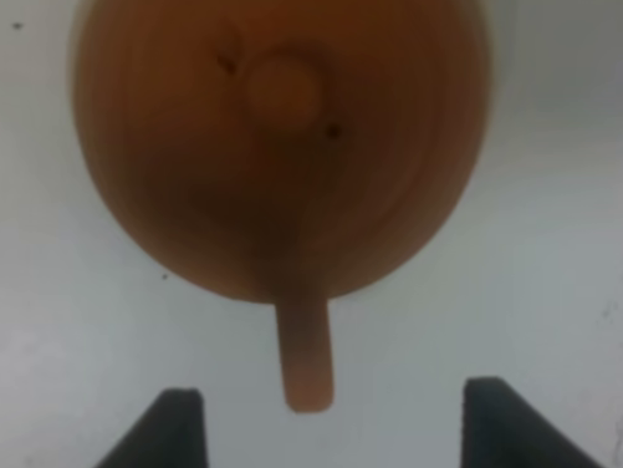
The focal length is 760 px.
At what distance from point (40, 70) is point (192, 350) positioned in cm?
9.0

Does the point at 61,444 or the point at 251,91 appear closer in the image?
the point at 251,91

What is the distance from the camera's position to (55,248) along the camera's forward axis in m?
0.218

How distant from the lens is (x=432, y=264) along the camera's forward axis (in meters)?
0.223

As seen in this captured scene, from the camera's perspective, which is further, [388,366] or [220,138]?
[388,366]

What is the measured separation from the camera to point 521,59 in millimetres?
211

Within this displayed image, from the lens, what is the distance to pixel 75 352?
22.5cm

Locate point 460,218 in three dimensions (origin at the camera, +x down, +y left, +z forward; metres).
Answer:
(-0.005, -0.043, 0.220)

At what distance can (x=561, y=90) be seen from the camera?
21.2 cm

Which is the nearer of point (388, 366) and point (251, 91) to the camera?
point (251, 91)

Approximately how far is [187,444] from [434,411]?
0.142 metres

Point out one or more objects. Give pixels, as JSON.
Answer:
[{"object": "teapot", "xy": [280, 113]}]

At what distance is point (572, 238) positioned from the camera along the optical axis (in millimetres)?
221

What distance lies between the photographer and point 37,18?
0.671 feet

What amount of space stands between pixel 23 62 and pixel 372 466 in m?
0.156

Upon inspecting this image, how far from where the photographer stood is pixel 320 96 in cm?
14.7

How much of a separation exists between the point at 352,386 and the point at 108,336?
74 mm

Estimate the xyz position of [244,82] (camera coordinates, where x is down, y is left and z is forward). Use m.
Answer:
(-0.029, 0.013, 0.147)
